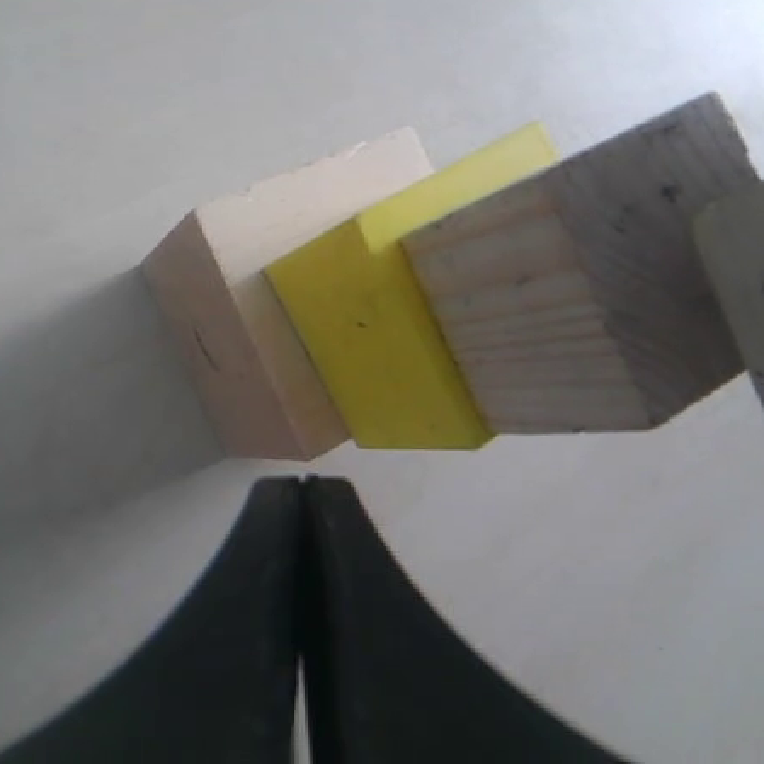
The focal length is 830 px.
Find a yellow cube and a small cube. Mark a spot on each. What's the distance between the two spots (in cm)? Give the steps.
Yellow cube: at (351, 296), depth: about 20.1 cm
Small cube: at (570, 296), depth: about 14.6 cm
Difference across the image: about 3.5 cm
Depth difference = 20.1 - 14.6 = 5.5 cm
Distance = sqrt(difference across the image^2 + depth difference^2) = sqrt(3.5^2 + 5.5^2) = 6.5 cm
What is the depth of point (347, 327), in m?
0.210
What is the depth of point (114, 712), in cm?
6.4
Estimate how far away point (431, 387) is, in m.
0.190
